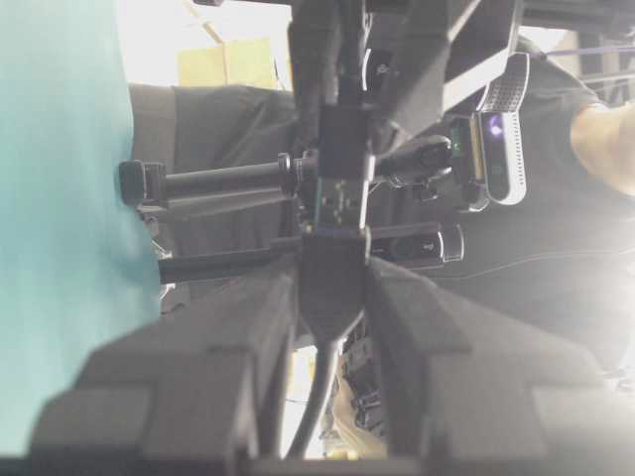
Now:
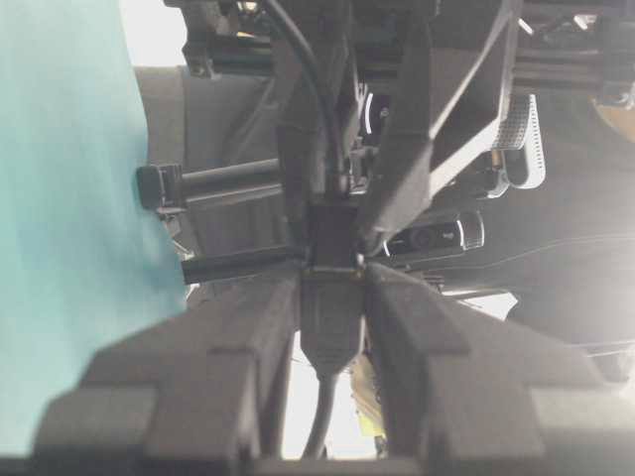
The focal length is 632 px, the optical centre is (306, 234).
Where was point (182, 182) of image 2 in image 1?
[165, 182]
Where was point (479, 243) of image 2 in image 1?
[459, 256]
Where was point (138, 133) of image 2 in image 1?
[124, 132]
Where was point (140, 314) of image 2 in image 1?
[115, 311]
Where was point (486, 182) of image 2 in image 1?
[468, 197]
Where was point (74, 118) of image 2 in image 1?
[62, 108]
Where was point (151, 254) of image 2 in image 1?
[130, 251]
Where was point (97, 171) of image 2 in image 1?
[81, 163]
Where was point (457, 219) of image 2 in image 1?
[438, 231]
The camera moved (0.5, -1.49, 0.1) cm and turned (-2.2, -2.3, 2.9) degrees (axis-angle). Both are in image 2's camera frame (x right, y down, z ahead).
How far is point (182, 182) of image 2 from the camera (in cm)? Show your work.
In image 1: (165, 182)
Lens distortion: small
Without the rotation = (165, 182) rotated by (2.2, 2.3, -2.9) degrees = (188, 165)
Parallax in y = 165 − 182 = -17 px
Pixels from centre = 165 − 234 = -69 px
Depth = (focal length × move down − pixels from centre × move ahead) / parallax = (632 × (-1.49) − (-69) × 0.1) / (-17) = (-941.68 − (-6.9)) / (-17) = -934.78 / (-17) = 55.0 cm
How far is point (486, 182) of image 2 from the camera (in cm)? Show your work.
In image 1: (468, 197)
Lens distortion: small
Without the rotation = (468, 197) rotated by (2.2, 2.3, -2.9) degrees = (493, 163)
Parallax in y = 163 − 182 = -19 px
Pixels from centre = 163 − 234 = -71 px
Depth = (focal length × move down − pixels from centre × move ahead) / parallax = (632 × (-1.49) − (-71) × 0.1) / (-19) = (-941.68 − (-7.1)) / (-19) = -934.58 / (-19) = 49.2 cm
